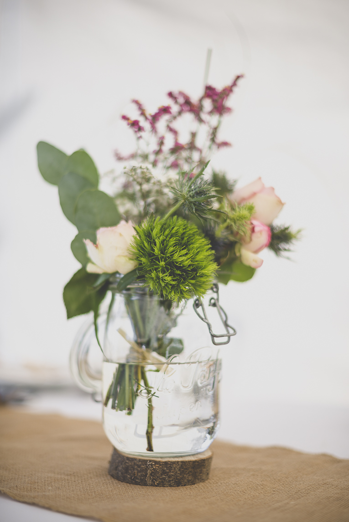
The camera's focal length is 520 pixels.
Input: How long is the wood slice coaster in reality?
Output: 2.9 in.
Input: Would you mind estimating how wide the glass jar near (155,372) is?
Output: 4.1 in.
Input: What's the actual width across the green foliage near (173,258)?
Output: 2.5 in.
Input: Estimate the distance that separates the glass jar near (155,372) and the green foliage near (173,258).
Output: 3.4 in.
